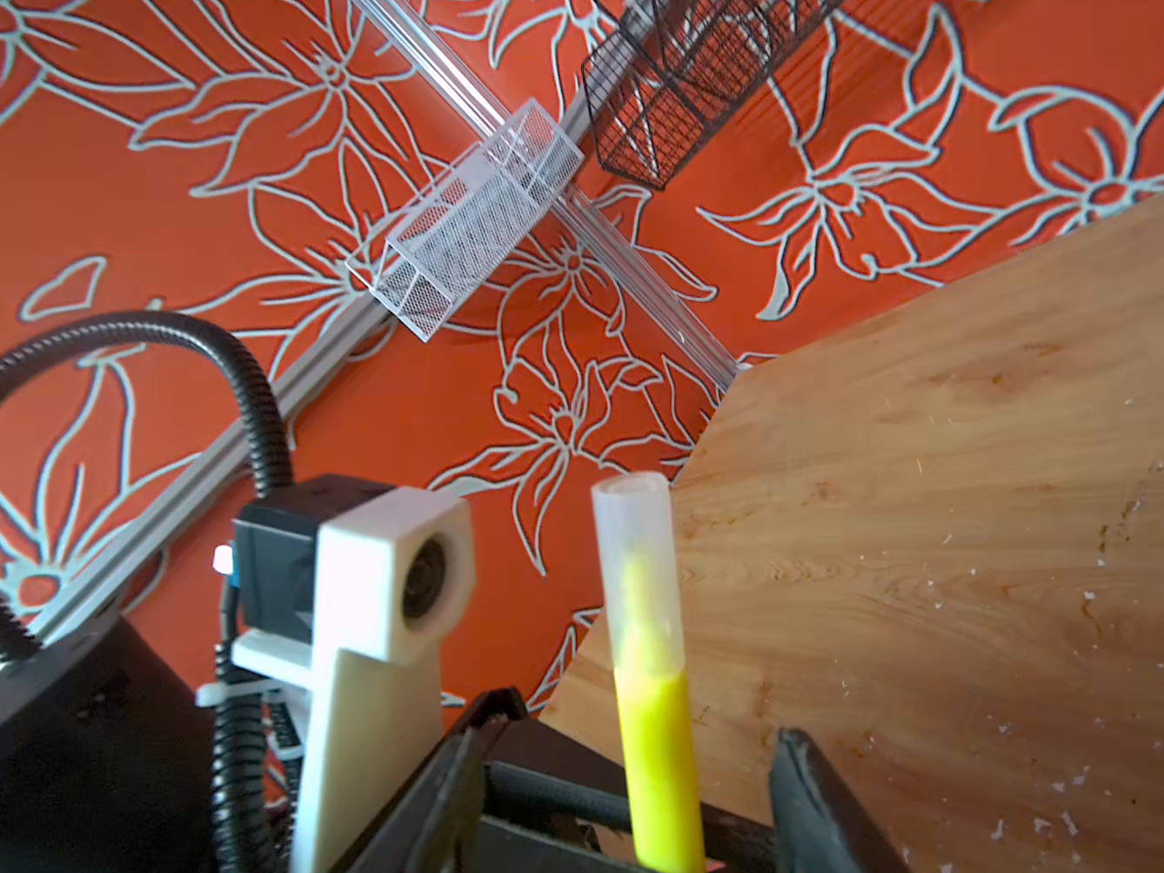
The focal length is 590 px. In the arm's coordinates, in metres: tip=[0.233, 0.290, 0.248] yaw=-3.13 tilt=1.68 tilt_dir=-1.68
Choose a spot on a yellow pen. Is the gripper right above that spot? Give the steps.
Yellow pen: at (632, 500)
Where the gripper would land: below the image
Offset right in the image ≈ 0.022 m
Offset up in the image ≈ 0.032 m
Image right, in the arm's axes = (cos(yaw), sin(yaw)) = (cos(-3.13), sin(-3.13)) = (-1.000, -0.012)
Image up, in the arm's axes = (-sin(yaw), cos(yaw)) = (0.012, -1.000)
Move = offset right * image right + offset up * image up = 0.022 * (-1.000, -0.012) + 0.032 * (0.012, -1.000) = (-0.022, -0.032) m
New position = tip + move = (0.233, 0.290) + (-0.022, -0.032) = (0.211, 0.258) m
Length of the move = sqrt((-0.022)^2 + (-0.032)^2) = 0.039 m
Lined up (within 0.02 m)? 0.039 >= 0.02, so no
